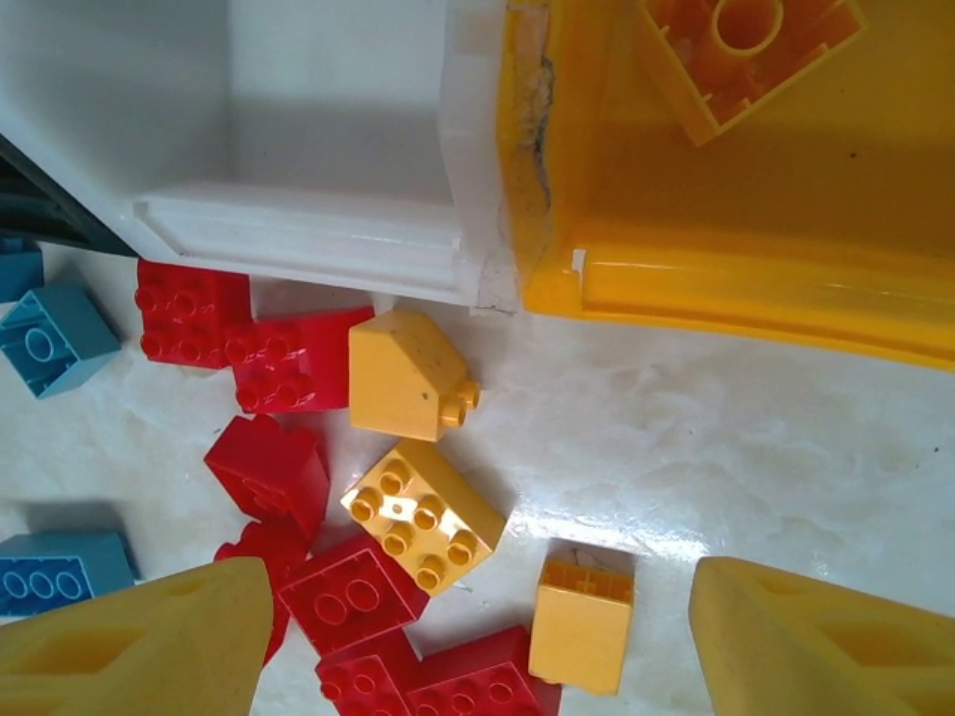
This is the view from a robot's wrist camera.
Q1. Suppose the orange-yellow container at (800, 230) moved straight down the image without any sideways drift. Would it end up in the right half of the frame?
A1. yes

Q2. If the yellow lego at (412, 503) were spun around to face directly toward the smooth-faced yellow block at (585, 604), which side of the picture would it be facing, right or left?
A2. right

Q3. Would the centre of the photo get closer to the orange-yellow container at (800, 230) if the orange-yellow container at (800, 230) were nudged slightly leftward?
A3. yes

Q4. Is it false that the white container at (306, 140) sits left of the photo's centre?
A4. no

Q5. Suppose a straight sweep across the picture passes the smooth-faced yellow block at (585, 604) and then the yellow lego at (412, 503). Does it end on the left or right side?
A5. left

